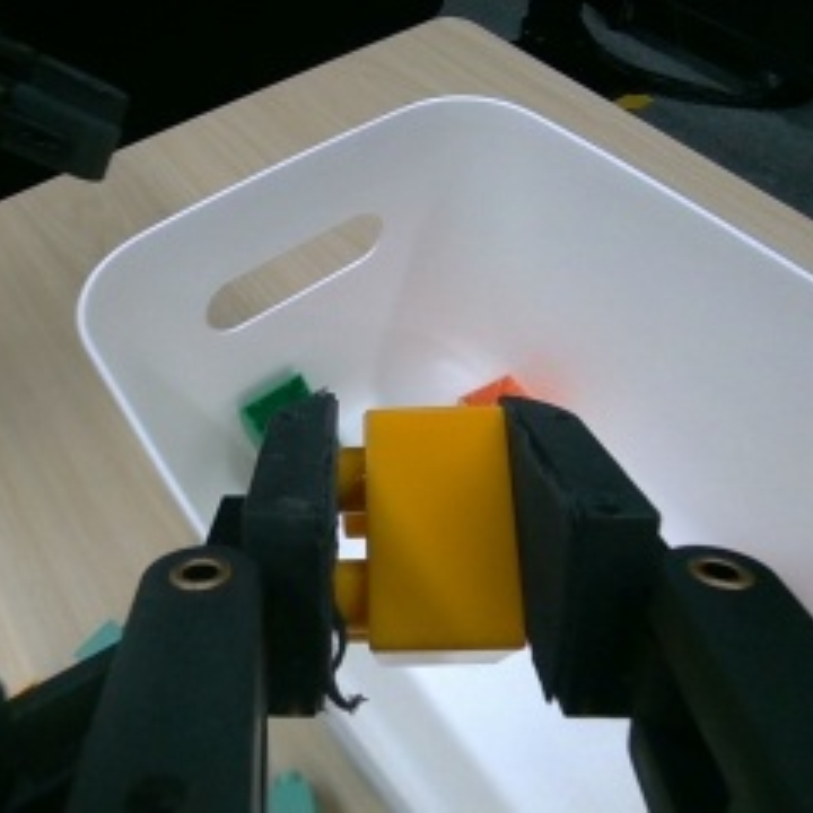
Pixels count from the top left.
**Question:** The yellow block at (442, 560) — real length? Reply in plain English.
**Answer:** Roughly 1.3in.

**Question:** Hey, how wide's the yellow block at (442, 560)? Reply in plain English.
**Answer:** I'd say 0.7in.

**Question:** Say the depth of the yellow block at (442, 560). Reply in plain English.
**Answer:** 3.6in, roughly.

